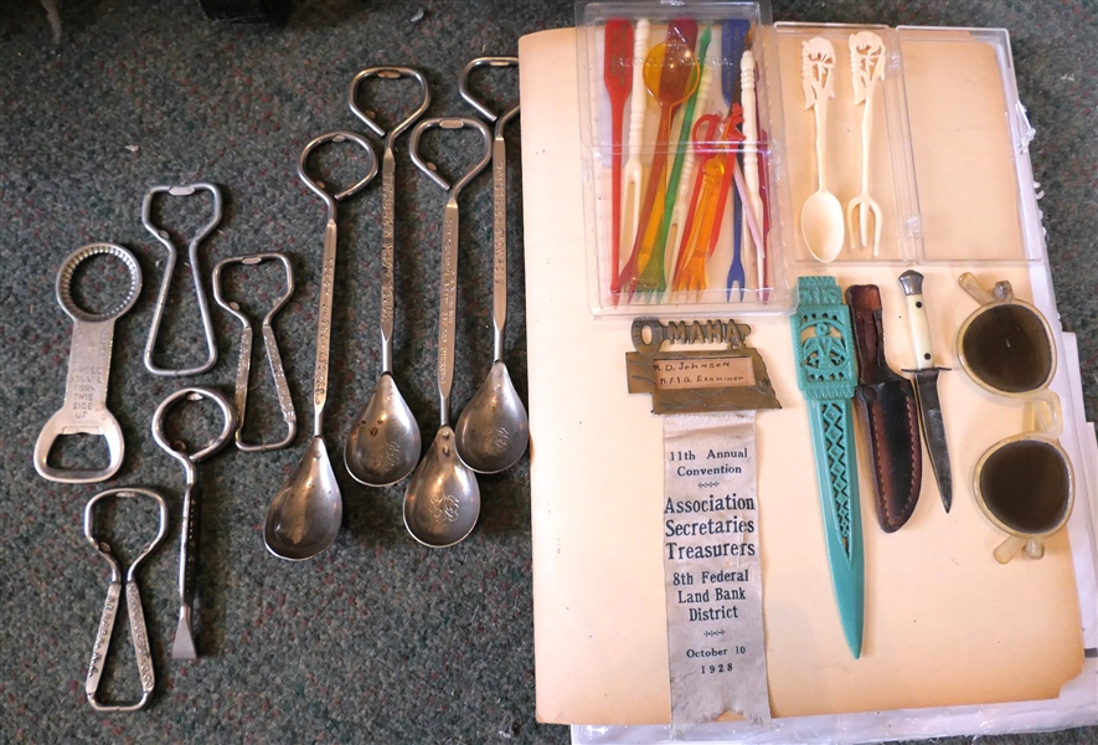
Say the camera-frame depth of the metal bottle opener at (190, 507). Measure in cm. Roughly 40.0 cm.
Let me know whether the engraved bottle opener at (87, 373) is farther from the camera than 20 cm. Yes.
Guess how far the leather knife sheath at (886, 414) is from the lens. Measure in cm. Roughly 38.9 cm.
